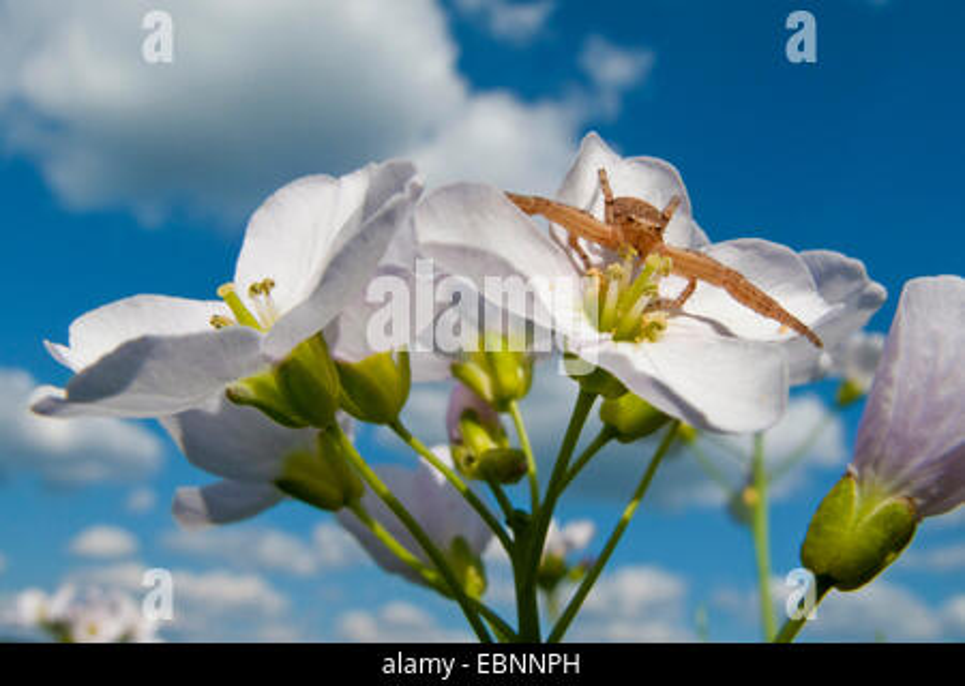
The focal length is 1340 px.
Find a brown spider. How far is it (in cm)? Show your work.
Location: (648, 241)
Endpoints: (507, 194), (822, 344)
Span in pixels = sqrt((822 - 507)^2 + (344 - 194)^2) = 349 px
True span ≈ 1.6 cm
Depth = focal length * true span / span in pixels = 1340 * 1.6 / 349 = 6.1 cm
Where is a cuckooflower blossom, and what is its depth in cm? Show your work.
Location: (633, 296)
Endpoints: (419, 206), (818, 352)
Span in pixels = sqrt((818 - 419)^2 + (352 - 206)^2) = 425 px
True span ≈ 1.8 cm
Depth = focal length * true span / span in pixels = 1340 * 1.8 / 425 = 5.7 cm
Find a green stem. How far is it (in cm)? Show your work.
Location: (545, 517)
Endpoints: (520, 633), (582, 391)
Span in pixels = sqrt((582 - 520)^2 + (633 - 391)^2) = 250 px
True span ≈ 1.1 cm
Depth = focal length * true span / span in pixels = 1340 * 1.1 / 250 = 5.9 cm
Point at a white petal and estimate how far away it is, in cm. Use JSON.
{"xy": [159, 374], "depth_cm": 5.3}
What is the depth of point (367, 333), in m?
0.057
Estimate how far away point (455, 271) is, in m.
0.054
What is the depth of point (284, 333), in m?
0.053
